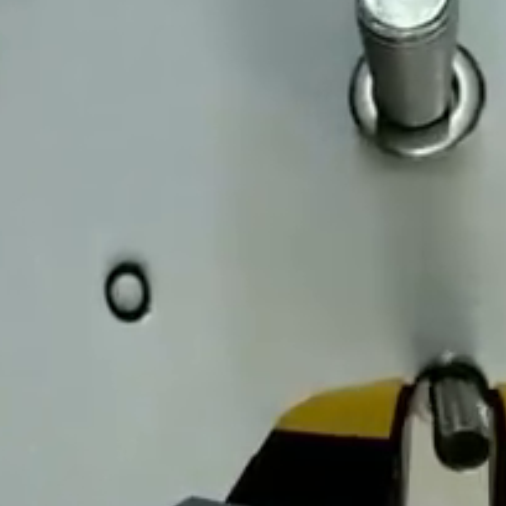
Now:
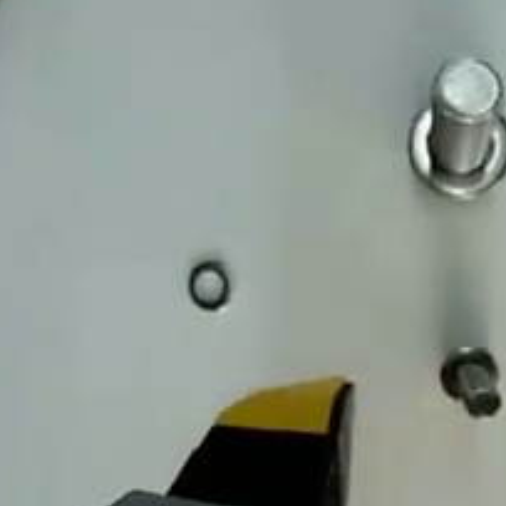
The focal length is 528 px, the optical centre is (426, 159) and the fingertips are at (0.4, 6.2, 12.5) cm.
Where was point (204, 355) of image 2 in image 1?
[126, 371]
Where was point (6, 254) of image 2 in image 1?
out of view
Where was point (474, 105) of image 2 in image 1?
[412, 12]
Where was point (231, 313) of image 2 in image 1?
[152, 323]
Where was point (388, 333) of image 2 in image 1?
[343, 334]
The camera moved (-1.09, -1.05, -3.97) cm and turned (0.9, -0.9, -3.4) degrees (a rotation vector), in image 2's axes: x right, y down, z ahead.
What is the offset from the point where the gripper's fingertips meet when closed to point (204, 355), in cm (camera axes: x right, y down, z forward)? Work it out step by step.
Same point in image 1: (126, 371)
Lens distortion: too large to triangulate
Estimated depth ≈ 17.7 cm
Right of the camera ≈ -8.4 cm
Down from the camera ≈ 7.4 cm
From the fingertips = (right, down, depth) − fingertips = (-8.4, 7.4, 17.7) − (0.4, 6.2, 12.5) = (-8.8, 1.2, 5.2) cm
Is that point where the fingertips would close? no
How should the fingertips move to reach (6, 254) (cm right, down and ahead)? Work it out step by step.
Same point in image 1: out of view, so can't triangulate
Estimated depth ≈ 18.7 cm
Right of the camera ≈ -19.8 cm
Down from the camera ≈ 4.4 cm
From the fingertips = (right, down, depth) − fingertips = (-19.8, 4.4, 18.7) − (0.4, 6.2, 12.5) = (-20.2, -1.8, 6.2) cm
Is that point where the fingertips would close? no
